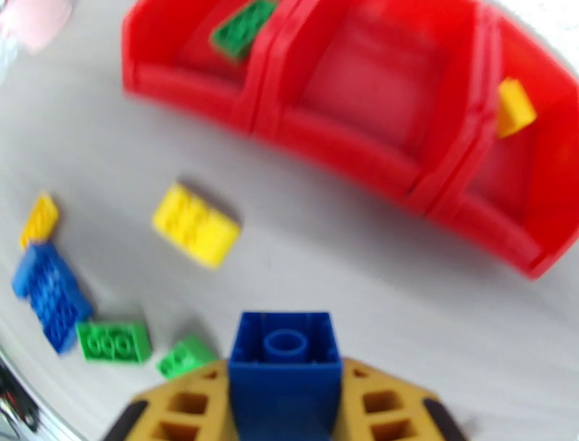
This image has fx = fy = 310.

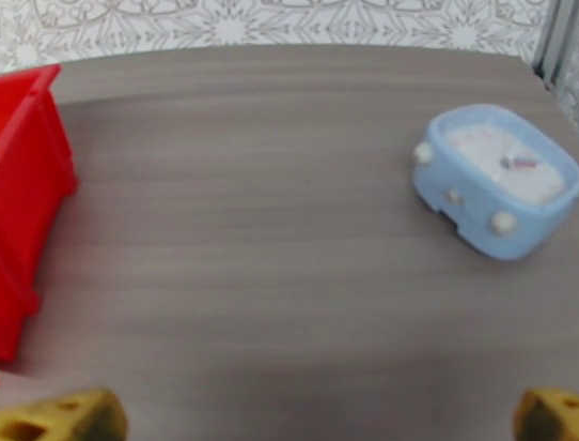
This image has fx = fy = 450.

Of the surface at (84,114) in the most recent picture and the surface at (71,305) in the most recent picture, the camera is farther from the surface at (84,114) in the most recent picture.
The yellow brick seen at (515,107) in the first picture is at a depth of 17.6 centimeters.
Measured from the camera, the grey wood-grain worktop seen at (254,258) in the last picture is 23.5 centimeters away.
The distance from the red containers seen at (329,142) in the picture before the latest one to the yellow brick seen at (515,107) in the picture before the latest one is 16.9 centimeters.
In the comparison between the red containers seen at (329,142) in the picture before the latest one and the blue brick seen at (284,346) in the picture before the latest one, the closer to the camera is the blue brick.
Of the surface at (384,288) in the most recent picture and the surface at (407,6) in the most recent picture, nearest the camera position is the surface at (384,288) in the most recent picture.
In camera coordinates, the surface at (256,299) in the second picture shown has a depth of 21.8 centimeters.
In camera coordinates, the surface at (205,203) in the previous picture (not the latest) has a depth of 21.7 centimeters.
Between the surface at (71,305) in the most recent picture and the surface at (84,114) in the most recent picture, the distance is 18.2 centimeters.
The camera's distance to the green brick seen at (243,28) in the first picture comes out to 20.3 centimeters.
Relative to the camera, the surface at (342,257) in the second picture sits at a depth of 23.5 centimeters.
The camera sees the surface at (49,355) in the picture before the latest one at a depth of 21.3 centimeters.
